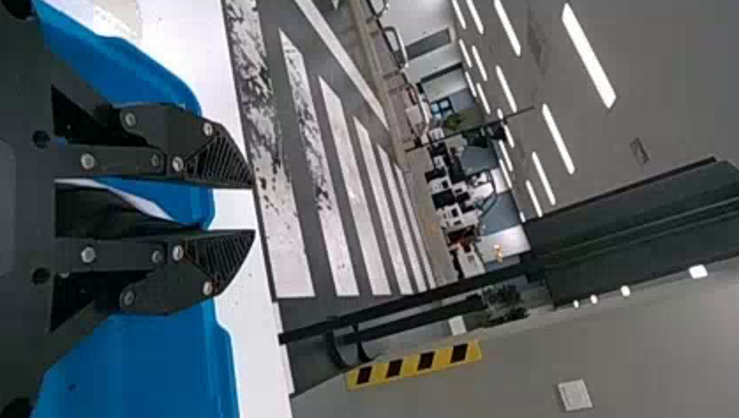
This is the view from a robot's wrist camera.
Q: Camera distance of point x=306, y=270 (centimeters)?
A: Around 224.4 centimeters.
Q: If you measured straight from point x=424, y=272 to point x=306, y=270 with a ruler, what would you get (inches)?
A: Around 148.1 inches.
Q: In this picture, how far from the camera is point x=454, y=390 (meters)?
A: Around 2.042 meters.
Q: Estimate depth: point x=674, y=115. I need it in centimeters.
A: Around 300.7 centimeters.
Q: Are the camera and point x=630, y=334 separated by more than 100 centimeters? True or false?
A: True.
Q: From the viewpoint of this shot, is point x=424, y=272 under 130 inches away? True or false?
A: False.
